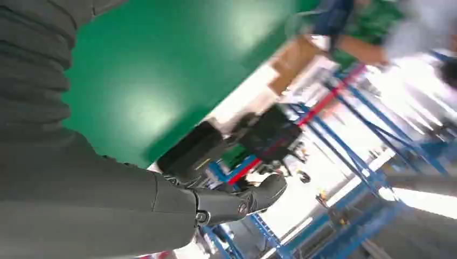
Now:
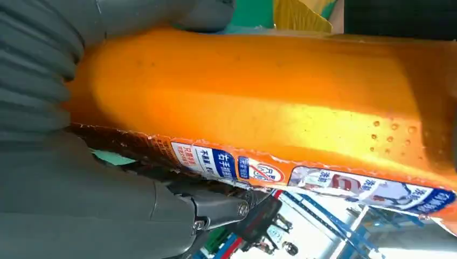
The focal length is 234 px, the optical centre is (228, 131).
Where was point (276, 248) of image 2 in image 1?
[290, 175]
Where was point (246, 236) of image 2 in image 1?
[263, 158]
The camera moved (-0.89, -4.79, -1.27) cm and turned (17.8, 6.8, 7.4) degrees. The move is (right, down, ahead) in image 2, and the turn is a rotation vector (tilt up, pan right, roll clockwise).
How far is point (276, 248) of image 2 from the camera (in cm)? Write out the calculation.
Same point in image 1: (290, 175)
Lens distortion: small
Without the rotation = (290, 175) rotated by (-17.8, -6.8, -7.4) degrees = (276, 247)
Shift in y = 247 − 248 = -1 px, too small to triangulate
Depth by eye ≈ 357.1 cm
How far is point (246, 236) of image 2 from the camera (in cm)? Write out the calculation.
Same point in image 1: (263, 158)
Lens distortion: small
Without the rotation = (263, 158) rotated by (-17.8, -6.8, -7.4) degrees = (245, 233)
Shift in y = 233 − 236 = -3 px, too small to triangulate
Depth by eye ≈ 169.1 cm
